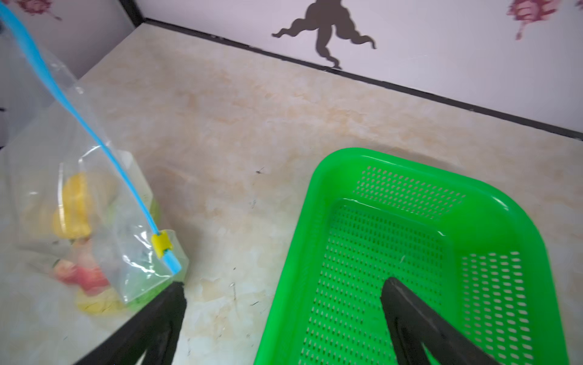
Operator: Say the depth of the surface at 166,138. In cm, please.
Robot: 42.8 cm
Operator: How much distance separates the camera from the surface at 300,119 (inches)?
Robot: 17.2 in
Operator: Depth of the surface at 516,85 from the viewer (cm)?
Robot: 40.6 cm
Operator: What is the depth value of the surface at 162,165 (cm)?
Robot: 40.1 cm
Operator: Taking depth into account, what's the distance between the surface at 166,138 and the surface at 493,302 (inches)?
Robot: 22.3 in
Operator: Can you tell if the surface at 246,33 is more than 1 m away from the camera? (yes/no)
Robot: no
